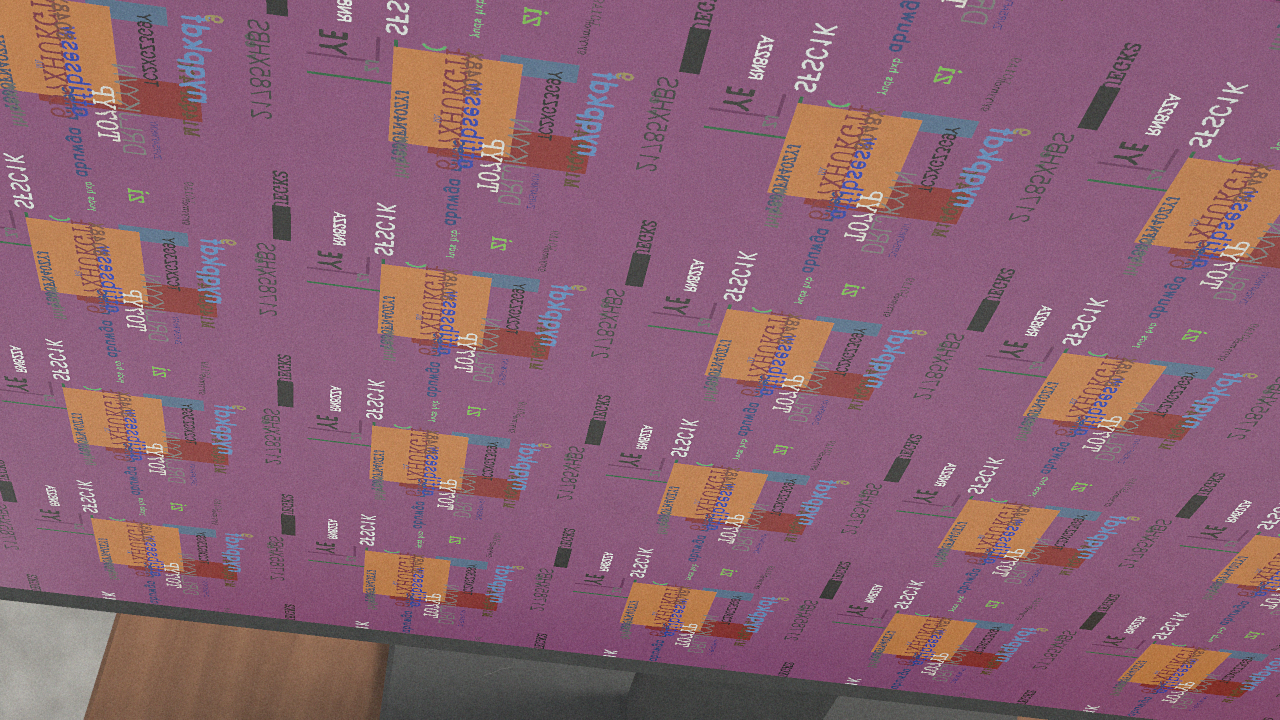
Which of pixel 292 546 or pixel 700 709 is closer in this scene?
pixel 292 546

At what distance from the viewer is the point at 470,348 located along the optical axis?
0.436 metres

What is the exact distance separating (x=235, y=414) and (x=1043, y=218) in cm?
19.3

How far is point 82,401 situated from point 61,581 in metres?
0.110

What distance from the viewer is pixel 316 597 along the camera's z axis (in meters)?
0.559

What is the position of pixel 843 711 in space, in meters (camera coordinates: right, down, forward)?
(0.070, 0.121, 0.710)

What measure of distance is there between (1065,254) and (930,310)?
0.032 metres

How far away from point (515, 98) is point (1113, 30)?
0.335 feet

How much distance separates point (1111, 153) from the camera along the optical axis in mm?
362

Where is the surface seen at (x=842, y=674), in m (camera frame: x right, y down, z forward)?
(0.057, 0.089, 0.581)

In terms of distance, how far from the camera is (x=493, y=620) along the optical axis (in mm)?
564

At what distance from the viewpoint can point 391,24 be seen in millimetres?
344

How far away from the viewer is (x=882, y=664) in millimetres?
573

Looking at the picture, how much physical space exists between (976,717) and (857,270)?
13.94 inches

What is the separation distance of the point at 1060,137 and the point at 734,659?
255mm

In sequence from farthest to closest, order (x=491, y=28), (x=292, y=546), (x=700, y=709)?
(x=700, y=709)
(x=292, y=546)
(x=491, y=28)

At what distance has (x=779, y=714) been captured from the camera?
2.101ft

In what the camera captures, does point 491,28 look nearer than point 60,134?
Yes

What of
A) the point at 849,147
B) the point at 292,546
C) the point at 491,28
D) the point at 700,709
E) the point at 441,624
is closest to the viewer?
the point at 491,28

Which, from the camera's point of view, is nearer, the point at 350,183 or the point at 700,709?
the point at 350,183

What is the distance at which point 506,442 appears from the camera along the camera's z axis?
1.549ft

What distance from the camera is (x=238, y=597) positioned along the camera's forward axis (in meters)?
0.562

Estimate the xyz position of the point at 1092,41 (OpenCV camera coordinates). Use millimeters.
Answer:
(74, -52, 336)
